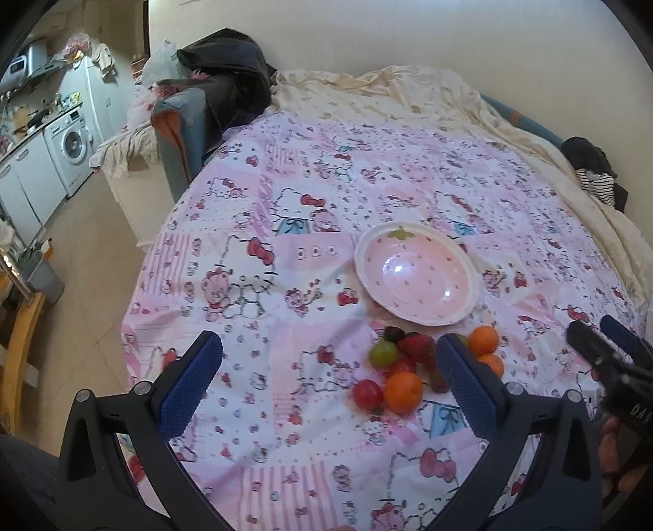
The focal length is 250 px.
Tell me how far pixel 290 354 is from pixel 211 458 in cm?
14.4

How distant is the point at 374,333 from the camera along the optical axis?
29.7 centimetres

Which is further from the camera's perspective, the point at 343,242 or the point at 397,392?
the point at 343,242

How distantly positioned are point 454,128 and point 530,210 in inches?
26.00

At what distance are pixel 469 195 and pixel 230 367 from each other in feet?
1.934

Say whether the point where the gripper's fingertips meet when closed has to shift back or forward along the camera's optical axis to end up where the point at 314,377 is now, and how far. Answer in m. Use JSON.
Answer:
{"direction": "forward", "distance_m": 0.117}

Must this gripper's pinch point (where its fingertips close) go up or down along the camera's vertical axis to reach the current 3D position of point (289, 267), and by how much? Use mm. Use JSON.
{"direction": "up", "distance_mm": 28}

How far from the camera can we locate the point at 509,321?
11.60 inches

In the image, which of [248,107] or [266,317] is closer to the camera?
[266,317]

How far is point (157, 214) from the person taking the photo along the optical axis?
0.735m

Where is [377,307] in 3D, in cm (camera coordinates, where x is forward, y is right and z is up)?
(31.8, 6.3, -5.9)

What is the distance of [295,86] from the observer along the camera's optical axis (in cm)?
114.7

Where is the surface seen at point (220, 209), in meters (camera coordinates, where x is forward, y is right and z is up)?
(0.376, -0.175, 0.085)

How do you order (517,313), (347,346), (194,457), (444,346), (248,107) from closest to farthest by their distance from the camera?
1. (444,346)
2. (194,457)
3. (347,346)
4. (517,313)
5. (248,107)

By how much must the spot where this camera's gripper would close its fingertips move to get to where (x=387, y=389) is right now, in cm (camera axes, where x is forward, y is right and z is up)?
(9.1, 5.9, -9.2)

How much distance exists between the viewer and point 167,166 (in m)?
0.440

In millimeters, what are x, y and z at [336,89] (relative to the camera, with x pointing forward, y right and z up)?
(1152, 43, 950)

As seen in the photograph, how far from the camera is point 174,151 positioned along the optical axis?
41.0 centimetres

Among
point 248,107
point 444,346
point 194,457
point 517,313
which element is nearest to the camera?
point 444,346

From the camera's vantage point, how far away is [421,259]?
1.305 feet

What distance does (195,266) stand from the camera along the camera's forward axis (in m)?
0.314

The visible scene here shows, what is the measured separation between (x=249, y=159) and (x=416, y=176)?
38.1 cm

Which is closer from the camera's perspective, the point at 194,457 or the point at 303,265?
the point at 194,457

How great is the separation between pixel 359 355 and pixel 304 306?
93 millimetres

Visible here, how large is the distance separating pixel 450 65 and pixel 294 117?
137.4cm

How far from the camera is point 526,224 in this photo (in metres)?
0.462

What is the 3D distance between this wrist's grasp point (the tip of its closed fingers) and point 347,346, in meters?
0.164
